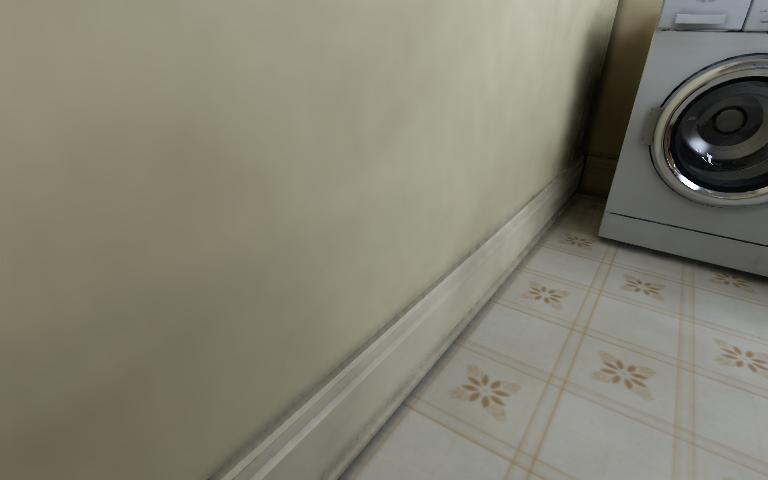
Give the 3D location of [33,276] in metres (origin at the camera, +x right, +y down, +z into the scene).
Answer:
(-0.236, 0.025, 0.285)

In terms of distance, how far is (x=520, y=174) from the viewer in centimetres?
124.8

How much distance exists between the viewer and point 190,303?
1.301ft

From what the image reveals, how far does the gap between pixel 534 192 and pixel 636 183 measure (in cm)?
37.3

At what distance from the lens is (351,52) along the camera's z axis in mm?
490

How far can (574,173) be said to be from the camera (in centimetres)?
194.3

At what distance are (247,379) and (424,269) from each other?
1.425ft

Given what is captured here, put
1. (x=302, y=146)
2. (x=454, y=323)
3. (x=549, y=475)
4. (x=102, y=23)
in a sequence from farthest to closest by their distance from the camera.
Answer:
(x=454, y=323) > (x=549, y=475) > (x=302, y=146) > (x=102, y=23)

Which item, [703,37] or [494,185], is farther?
[703,37]

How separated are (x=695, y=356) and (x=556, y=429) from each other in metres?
0.480

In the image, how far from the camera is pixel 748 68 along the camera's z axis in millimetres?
1199

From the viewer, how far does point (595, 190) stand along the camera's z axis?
2.112m

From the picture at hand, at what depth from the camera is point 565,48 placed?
1293 millimetres

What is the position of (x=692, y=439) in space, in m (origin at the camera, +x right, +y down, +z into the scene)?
(0.581, 0.376, 0.796)

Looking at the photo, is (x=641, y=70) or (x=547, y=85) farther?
(x=641, y=70)

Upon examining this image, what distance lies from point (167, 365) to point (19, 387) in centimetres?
11.2

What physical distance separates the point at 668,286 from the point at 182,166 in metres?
1.450

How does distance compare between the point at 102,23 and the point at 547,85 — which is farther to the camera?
the point at 547,85

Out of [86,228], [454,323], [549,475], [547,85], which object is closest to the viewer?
[86,228]

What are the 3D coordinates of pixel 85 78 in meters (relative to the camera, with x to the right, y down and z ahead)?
(-0.198, -0.107, 0.280)

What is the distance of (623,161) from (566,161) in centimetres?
33.1

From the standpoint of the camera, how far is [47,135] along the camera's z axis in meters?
0.271

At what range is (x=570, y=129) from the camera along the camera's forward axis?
1.697 metres
